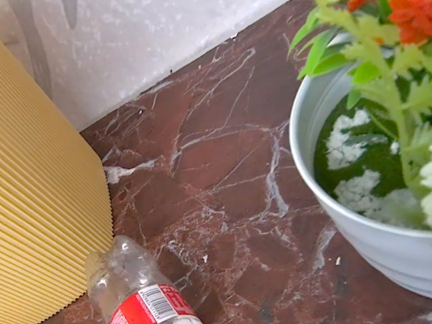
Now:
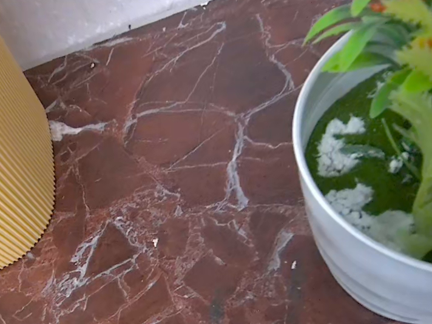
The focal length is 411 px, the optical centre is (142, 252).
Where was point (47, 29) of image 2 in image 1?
[100, 89]
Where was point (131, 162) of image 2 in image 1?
[179, 190]
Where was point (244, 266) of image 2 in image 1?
[289, 269]
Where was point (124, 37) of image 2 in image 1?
[165, 82]
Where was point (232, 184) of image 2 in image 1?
[272, 194]
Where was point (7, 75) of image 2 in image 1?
[64, 137]
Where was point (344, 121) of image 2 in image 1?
[350, 115]
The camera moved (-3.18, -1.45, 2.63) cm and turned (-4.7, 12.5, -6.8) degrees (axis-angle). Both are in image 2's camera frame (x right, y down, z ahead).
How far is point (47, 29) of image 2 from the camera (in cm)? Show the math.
Match in image 1: (100, 89)
Lens distortion: small, but non-square pixels can throw off triangulation
Estimated depth ≈ 46.0 cm
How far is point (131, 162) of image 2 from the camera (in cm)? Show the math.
Match in image 1: (179, 190)
Lens distortion: small, but non-square pixels can throw off triangulation
Estimated depth ≈ 35.8 cm
